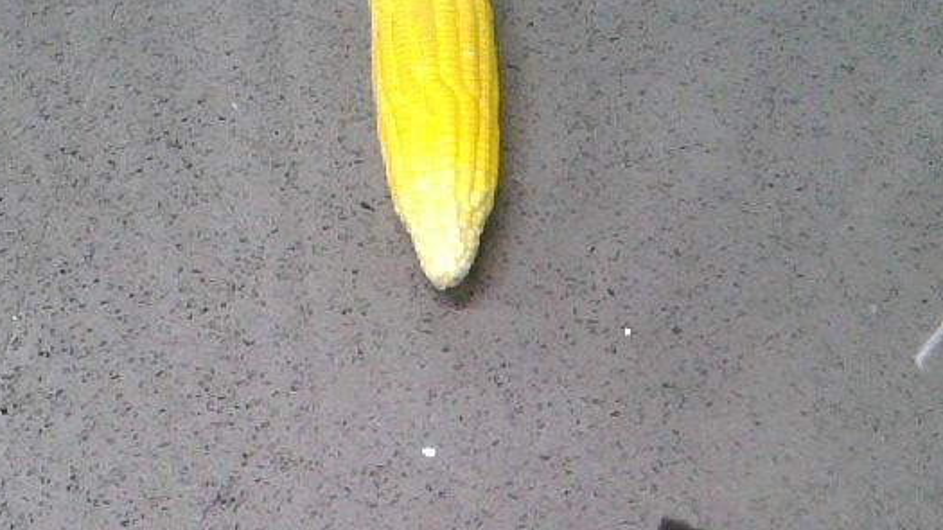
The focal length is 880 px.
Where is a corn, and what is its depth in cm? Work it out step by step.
Location: (437, 115)
Edge pixels: (378, 131), (500, 126)
Size in pixels = √((500 − 378)² + (131 − 126)²) = 122 px
Real size ≈ 4.6 cm
Depth = focal length × real size ÷ size in pixels = 880 × 4.6 ÷ 122 = 33.2 cm
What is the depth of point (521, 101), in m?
0.385
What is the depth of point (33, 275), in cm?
32.9
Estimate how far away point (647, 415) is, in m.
0.299
